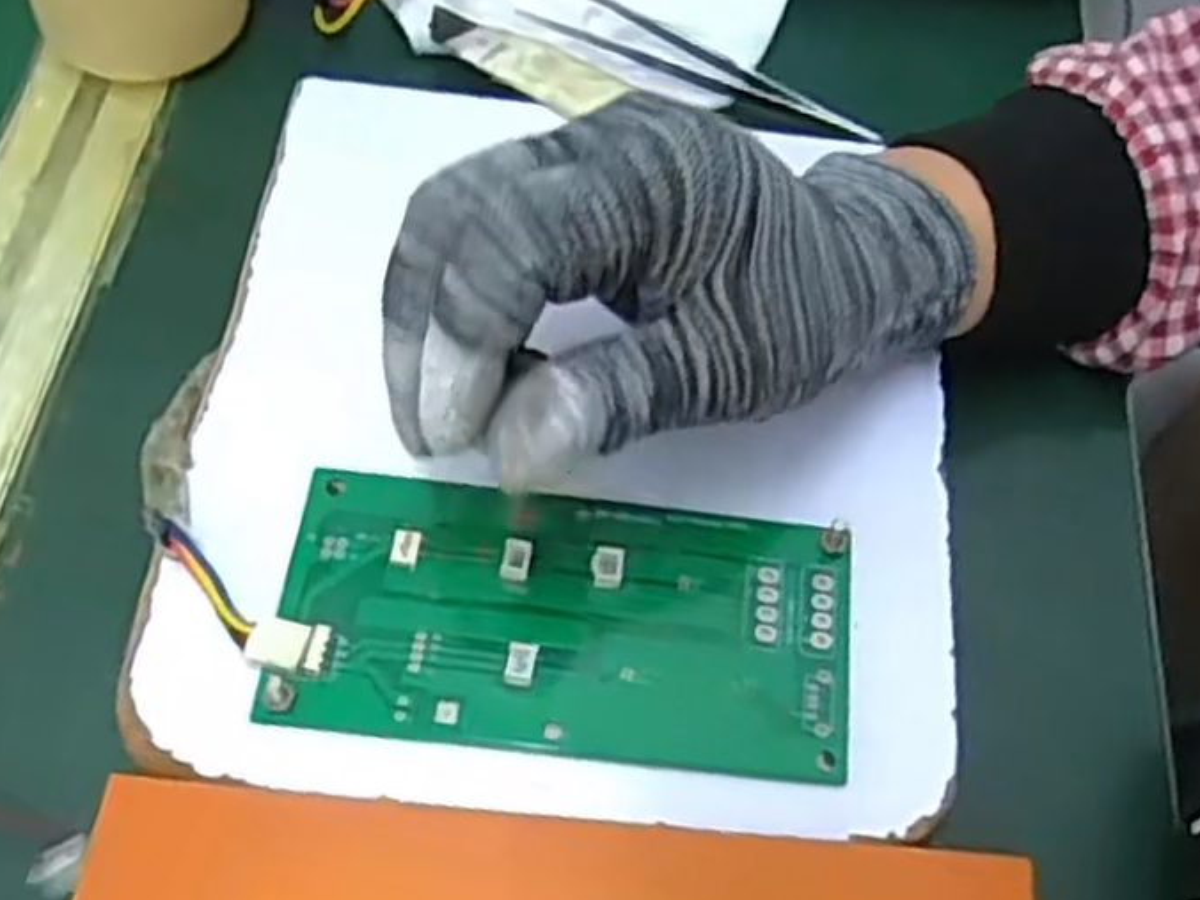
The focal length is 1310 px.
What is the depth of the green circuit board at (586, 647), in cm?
31.0
